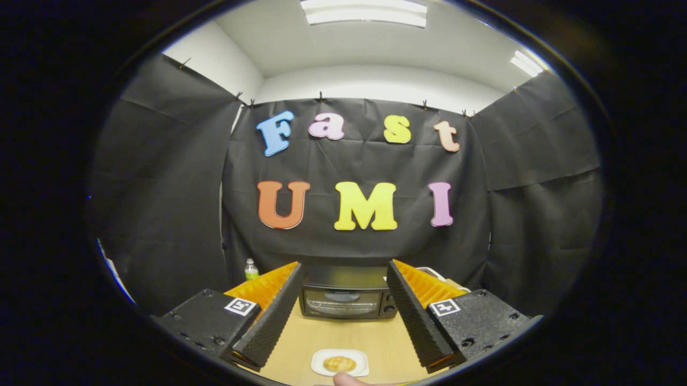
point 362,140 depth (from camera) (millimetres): 1045
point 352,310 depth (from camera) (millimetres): 485
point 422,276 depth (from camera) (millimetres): 106
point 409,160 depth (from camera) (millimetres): 1045
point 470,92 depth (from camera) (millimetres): 1416
